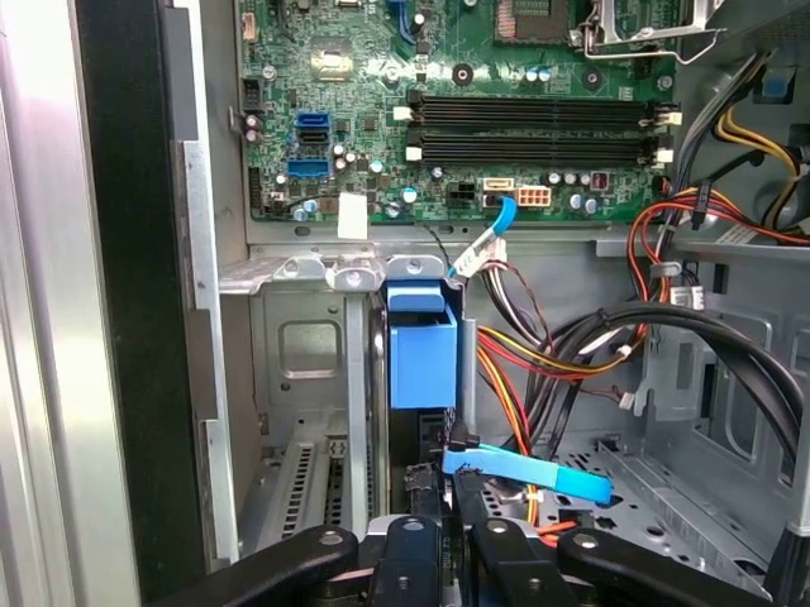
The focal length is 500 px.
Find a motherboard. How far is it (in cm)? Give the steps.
Position in the image: (434, 108)
Endpoints: (242, 111), (675, 111)
Apparent size = 675 − 242 = 433 px
Actual size ≈ 24.5 cm
Distance from the camera = focal length × actual size ÷ apparent size = 500 × 24.5 ÷ 433 = 28.3 cm
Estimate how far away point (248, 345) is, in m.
0.307
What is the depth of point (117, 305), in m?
0.132
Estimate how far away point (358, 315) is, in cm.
16.0
